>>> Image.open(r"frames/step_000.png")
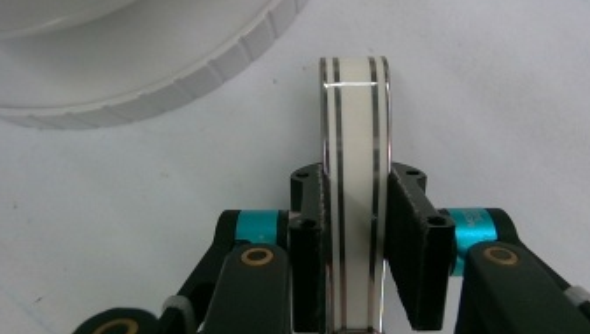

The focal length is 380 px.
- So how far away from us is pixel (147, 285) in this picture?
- The camera is separated from pixel (147, 285) by 0.112 m.
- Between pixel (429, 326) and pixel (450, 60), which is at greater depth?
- Of pixel (429, 326) and pixel (450, 60), the more remote from the camera is pixel (450, 60).
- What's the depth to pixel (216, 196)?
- From where the picture was taken, pixel (216, 196) is about 0.113 m away.
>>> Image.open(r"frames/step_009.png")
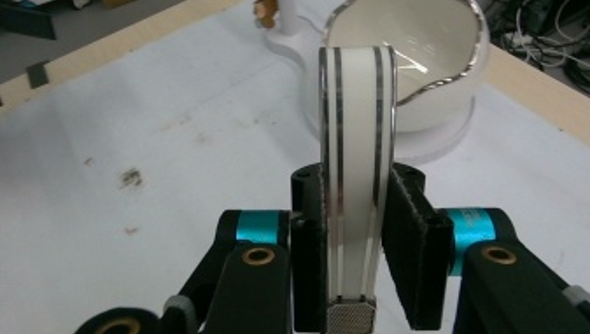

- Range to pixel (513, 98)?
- The estimated depth of pixel (513, 98) from the camera is 0.392 m.
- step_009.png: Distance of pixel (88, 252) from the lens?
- The image puts pixel (88, 252) at a depth of 0.315 m.
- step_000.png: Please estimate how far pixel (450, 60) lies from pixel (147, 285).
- The 3D distance between pixel (450, 60) and pixel (147, 285) comes to 0.112 m.
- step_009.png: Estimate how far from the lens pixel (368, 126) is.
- The estimated depth of pixel (368, 126) from the camera is 0.092 m.
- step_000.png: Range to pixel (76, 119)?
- The distance between the lens and pixel (76, 119) is 0.110 m.
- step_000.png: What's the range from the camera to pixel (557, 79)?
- The distance between the camera and pixel (557, 79) comes out to 0.111 m.
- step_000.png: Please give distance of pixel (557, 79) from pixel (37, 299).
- The segment joining pixel (557, 79) and pixel (37, 299) has a length of 0.168 m.
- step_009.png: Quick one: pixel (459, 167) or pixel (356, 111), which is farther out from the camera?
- Comparing pixel (356, 111) with pixel (459, 167), the object at greater depth is pixel (459, 167).
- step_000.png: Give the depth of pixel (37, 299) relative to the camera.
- Seen from the camera, pixel (37, 299) lies at a depth of 0.113 m.
